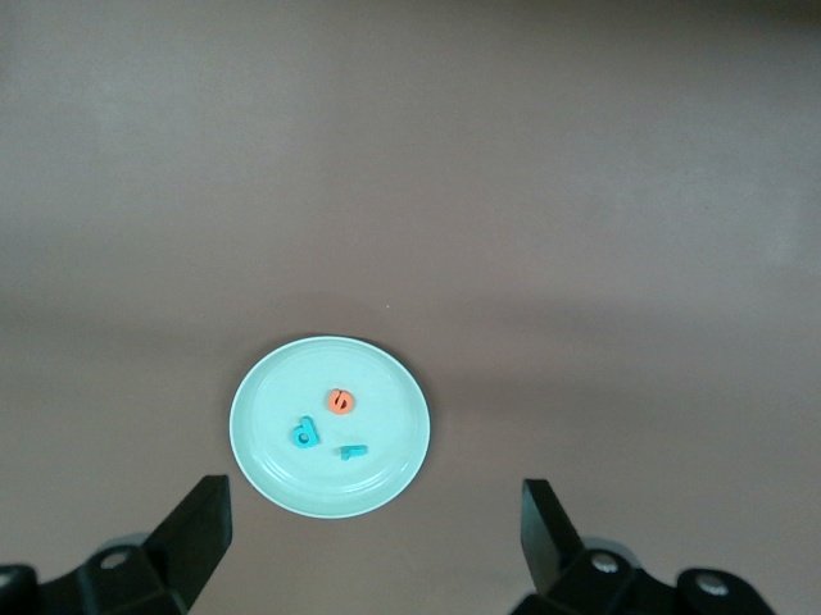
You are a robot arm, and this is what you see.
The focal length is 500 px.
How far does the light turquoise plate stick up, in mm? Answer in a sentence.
It's 19 mm tall.

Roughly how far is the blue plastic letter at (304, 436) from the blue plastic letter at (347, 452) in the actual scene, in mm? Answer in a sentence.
They're about 47 mm apart.

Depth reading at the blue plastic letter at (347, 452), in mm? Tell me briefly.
Approximately 518 mm.

